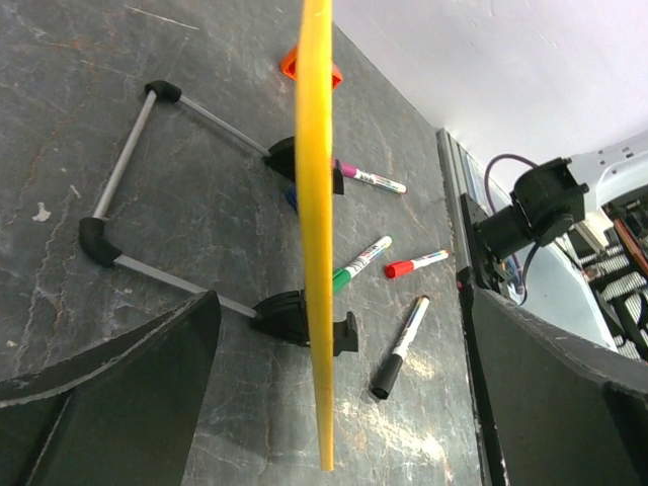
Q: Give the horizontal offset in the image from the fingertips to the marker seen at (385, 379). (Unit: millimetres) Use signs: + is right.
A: +25
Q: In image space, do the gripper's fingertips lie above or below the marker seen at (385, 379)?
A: Above
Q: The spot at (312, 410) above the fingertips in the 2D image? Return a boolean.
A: False
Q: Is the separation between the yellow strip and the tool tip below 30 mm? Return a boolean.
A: False
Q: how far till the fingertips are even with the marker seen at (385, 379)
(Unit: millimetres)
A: 44
